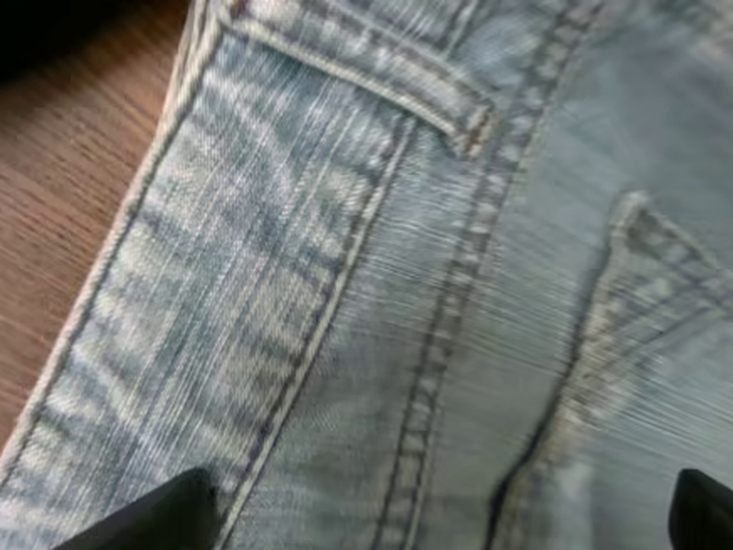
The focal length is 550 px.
Specify the displacement of the fingertips to the jeans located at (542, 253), resolved along the gripper's left-right, up-down and forward-back axes. 3.0 cm to the right, then 0.9 cm up, then 9.5 cm forward
